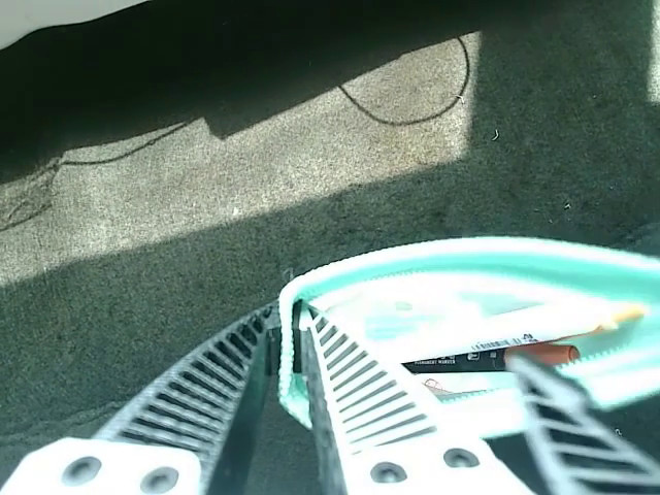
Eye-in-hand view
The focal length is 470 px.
Estimate the distance between the camera and the black marker at [470, 359]. [centimeters] Tell me briefly.
About 13.6cm from the camera.

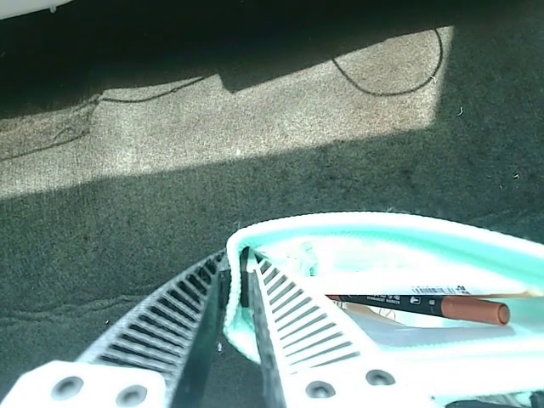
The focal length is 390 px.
Estimate the distance between the camera and the spot at [123, 206]. [centimeters] Tell me briefly.
About 25.9cm from the camera.

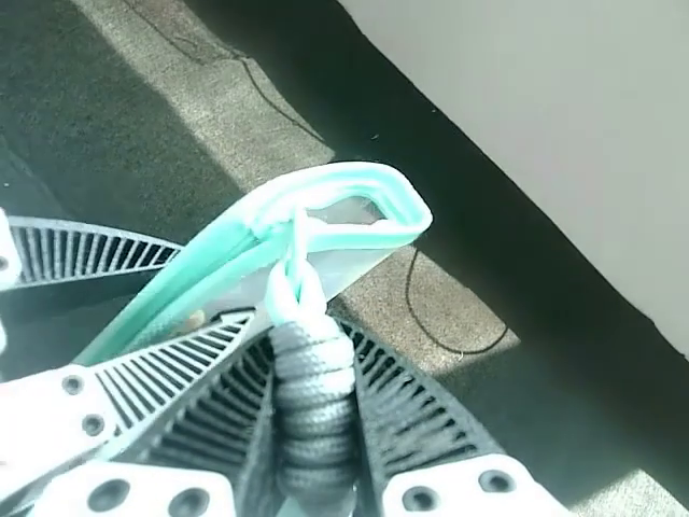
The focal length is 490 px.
Estimate the distance between the camera and the spot at [615, 206]. [centimeters] Tell me briefly.
About 38.1cm from the camera.

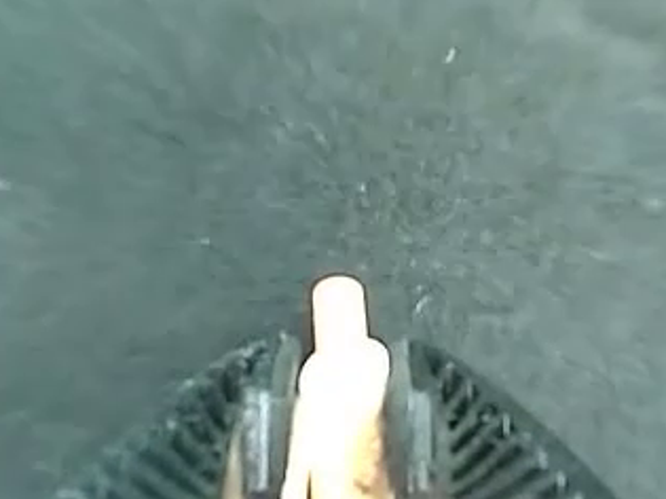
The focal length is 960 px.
Estimate the distance between the camera and the spot at [3, 497]. [centimeters] Tell me briefly.
About 16.8cm from the camera.

